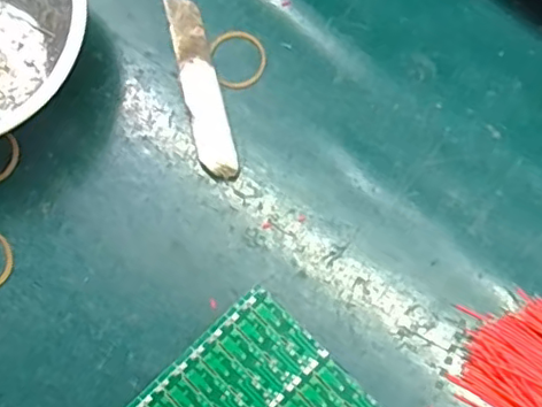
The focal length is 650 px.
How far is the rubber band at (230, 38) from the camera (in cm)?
33.1
